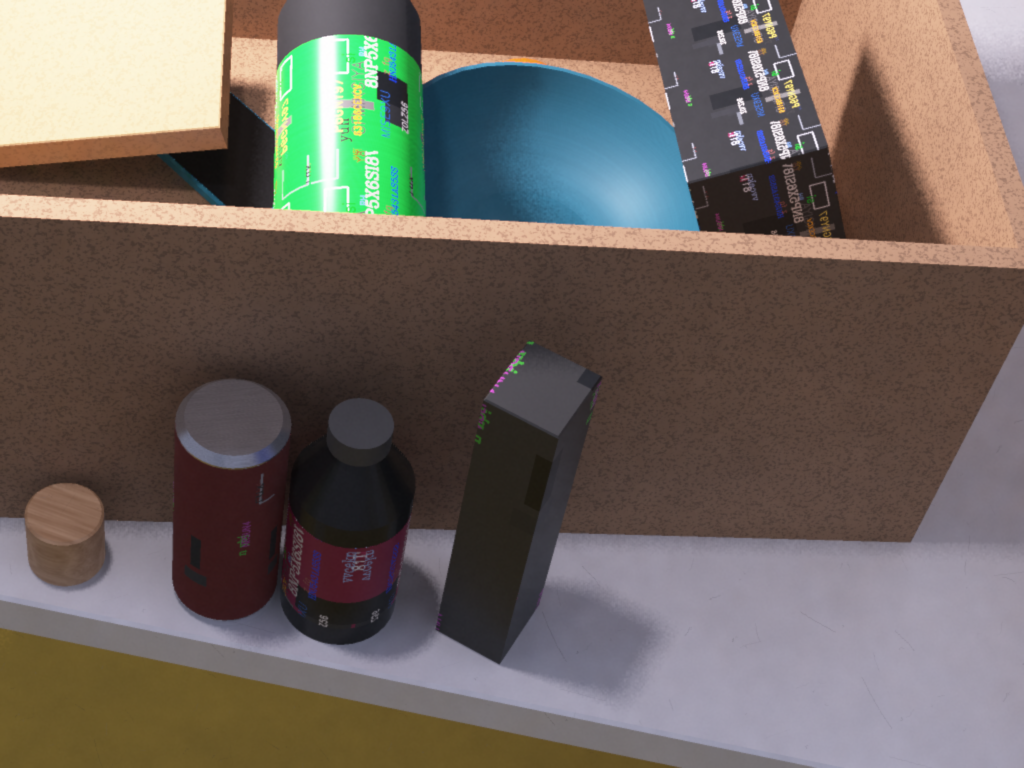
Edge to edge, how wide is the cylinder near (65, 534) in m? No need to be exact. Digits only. 0.04
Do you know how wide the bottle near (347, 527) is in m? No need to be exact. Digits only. 0.06
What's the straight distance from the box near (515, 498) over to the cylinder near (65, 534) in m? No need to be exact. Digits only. 0.23
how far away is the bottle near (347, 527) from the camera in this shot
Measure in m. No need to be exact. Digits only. 0.89
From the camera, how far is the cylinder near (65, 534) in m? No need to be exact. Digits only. 0.94
